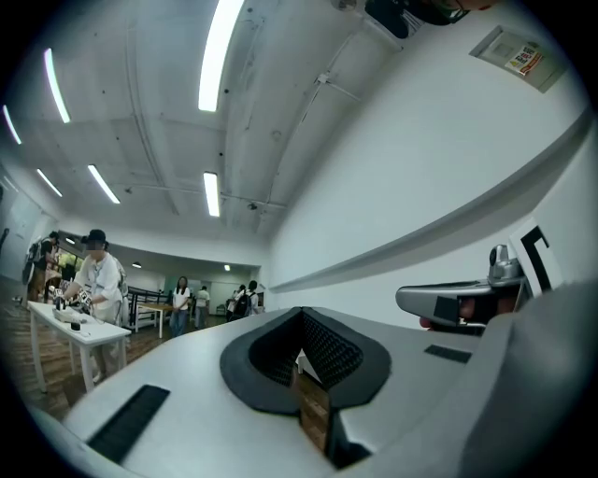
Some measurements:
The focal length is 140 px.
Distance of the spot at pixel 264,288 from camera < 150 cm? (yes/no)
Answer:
No.
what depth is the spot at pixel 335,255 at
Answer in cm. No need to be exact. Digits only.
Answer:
128
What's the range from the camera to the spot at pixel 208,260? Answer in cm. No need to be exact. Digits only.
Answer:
334
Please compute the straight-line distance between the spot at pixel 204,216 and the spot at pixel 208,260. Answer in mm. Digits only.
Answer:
1320
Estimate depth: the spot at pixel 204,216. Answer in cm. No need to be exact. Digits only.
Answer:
361
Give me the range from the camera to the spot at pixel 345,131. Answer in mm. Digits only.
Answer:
1361
